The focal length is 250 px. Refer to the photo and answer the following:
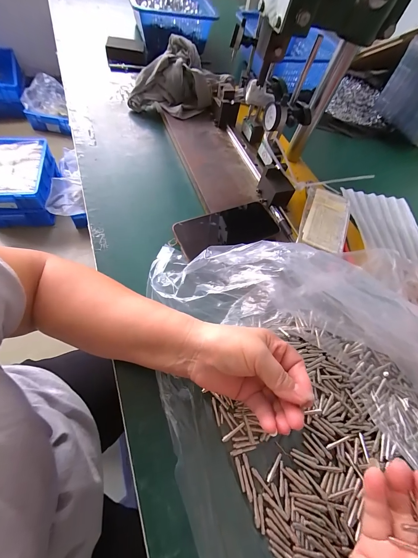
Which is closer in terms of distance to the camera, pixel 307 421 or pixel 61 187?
pixel 307 421

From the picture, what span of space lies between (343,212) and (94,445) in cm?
55.4

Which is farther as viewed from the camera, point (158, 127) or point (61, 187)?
point (61, 187)

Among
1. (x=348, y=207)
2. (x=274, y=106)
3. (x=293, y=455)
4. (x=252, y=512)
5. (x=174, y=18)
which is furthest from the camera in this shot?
(x=174, y=18)

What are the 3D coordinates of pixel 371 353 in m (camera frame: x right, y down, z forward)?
(0.215, 0.098, 0.329)

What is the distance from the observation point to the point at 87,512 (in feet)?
1.05

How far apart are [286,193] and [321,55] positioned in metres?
0.40

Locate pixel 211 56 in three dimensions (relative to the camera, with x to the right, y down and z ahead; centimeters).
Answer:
(0.6, -63.1, 70.6)

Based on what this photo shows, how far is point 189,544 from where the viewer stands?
0.732ft

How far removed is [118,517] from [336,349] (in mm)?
483

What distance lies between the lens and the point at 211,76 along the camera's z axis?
21.65 inches

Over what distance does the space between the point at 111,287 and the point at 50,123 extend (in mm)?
1987

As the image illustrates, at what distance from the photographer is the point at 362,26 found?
31.7 centimetres

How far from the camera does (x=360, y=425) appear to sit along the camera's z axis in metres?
0.29

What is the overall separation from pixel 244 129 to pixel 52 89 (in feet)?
5.94

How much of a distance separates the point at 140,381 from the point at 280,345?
0.17 metres

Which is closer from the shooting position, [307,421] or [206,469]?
[206,469]

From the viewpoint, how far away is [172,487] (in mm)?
241

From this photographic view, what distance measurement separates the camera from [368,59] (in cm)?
70.9

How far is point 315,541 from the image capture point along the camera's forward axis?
0.23 metres

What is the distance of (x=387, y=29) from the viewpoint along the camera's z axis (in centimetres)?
33.8

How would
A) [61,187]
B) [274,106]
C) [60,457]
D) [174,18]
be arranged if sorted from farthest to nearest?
[61,187] > [174,18] > [274,106] > [60,457]

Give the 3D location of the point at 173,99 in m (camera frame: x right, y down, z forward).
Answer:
(-0.080, -0.400, 0.556)
